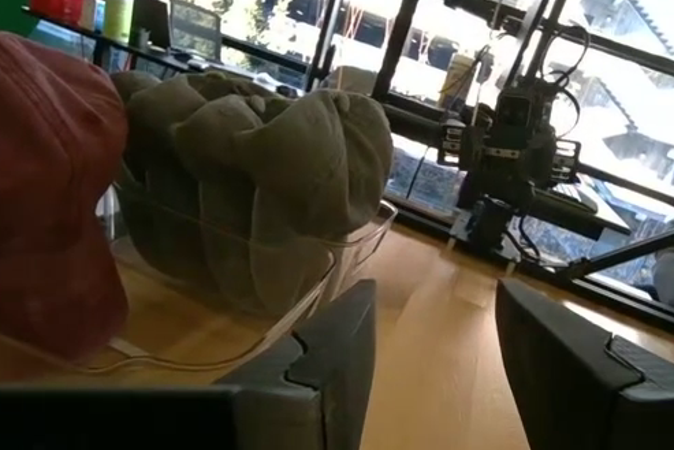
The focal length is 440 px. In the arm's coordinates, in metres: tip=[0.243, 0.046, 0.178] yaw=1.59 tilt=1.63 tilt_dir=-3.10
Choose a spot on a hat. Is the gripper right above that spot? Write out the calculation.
Hat: pixel (41, 112)
Going straight down, the gripper lands: below the picture
Error right in the picture ≈ -0.221 m
Error up in the picture ≈ 0.164 m
Picture right, in the arm's axes = (cos(yaw), sin(yaw)) = (cos(1.59), sin(1.59)) = (-0.019, 1.000)
Picture up, in the arm's axes = (-sin(yaw), cos(yaw)) = (-1.000, -0.019)
Move = error right × picture right + error up × picture up = -0.221 × (-0.019, 1.000) + 0.164 × (-1.000, -0.019) = (-0.160, -0.224) m
New position = tip + move = (0.243, 0.046) + (-0.160, -0.224) = (0.083, -0.178) m
Distance to move = √((-0.160)² + (-0.224)²) = 0.275 m
Lined up (within 0.02 m)? 0.275 ≥ 0.02, so no
